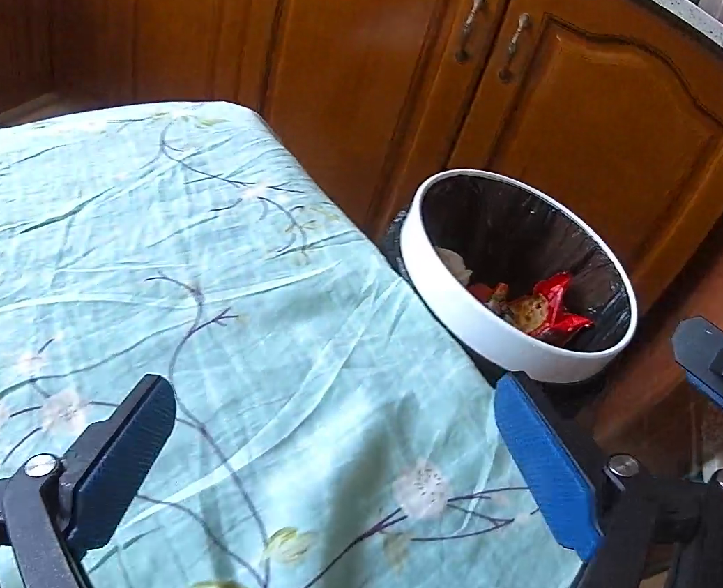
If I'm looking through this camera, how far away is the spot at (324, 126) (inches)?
29.2 in

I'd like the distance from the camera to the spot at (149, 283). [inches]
8.9 in

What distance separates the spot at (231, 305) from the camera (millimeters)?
233 mm

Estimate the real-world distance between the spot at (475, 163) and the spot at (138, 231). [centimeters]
54.9 cm

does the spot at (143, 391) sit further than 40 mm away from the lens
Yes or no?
yes

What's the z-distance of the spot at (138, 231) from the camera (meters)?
0.249 m

